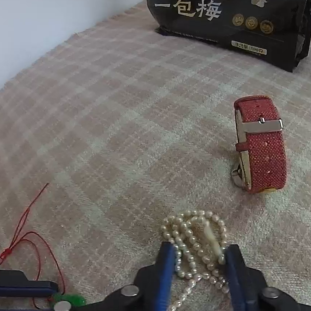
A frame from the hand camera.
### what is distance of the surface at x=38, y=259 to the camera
13.5 centimeters.

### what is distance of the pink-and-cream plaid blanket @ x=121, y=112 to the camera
20.7 centimeters.

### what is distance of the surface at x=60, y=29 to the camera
40.6 centimeters.

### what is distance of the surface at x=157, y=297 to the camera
7.0 centimeters.

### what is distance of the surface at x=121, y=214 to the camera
14.2 centimeters.

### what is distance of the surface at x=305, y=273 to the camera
9.1 centimeters.

